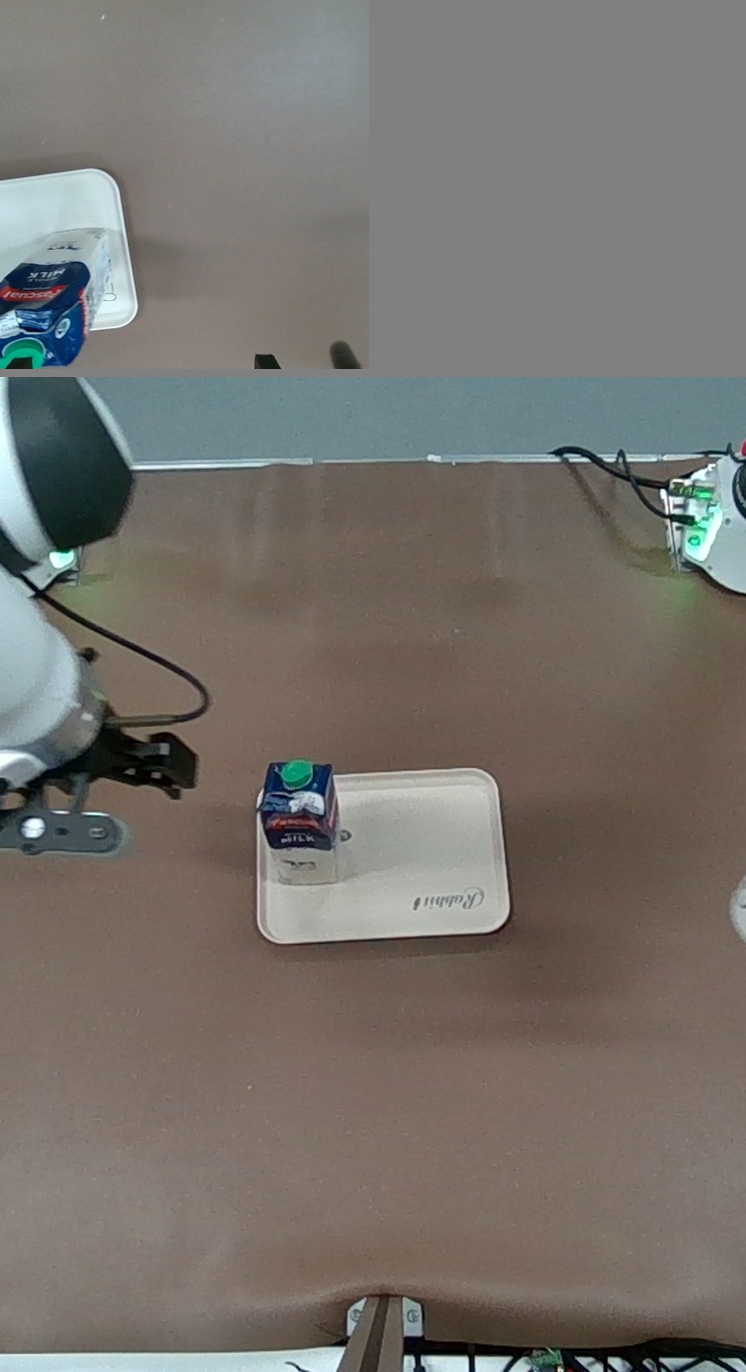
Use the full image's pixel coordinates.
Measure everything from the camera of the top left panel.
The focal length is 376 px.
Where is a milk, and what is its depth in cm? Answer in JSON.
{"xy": [46, 301], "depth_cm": 31.5}
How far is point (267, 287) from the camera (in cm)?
50.7
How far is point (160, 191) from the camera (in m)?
0.47
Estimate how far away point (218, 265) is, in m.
0.50
